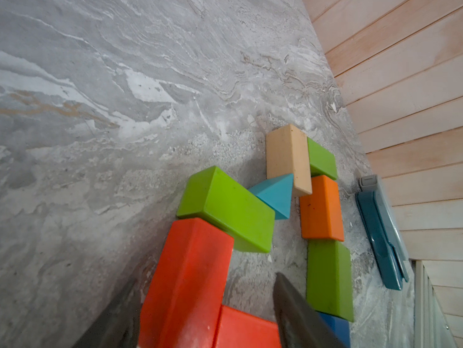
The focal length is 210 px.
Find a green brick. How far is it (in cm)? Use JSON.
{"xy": [217, 201], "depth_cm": 12.1}
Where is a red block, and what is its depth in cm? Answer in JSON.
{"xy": [182, 304], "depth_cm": 9.7}
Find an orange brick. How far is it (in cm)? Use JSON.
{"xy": [322, 225], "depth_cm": 20.7}
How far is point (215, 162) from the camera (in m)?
0.17
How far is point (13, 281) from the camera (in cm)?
8.4
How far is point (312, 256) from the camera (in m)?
0.21
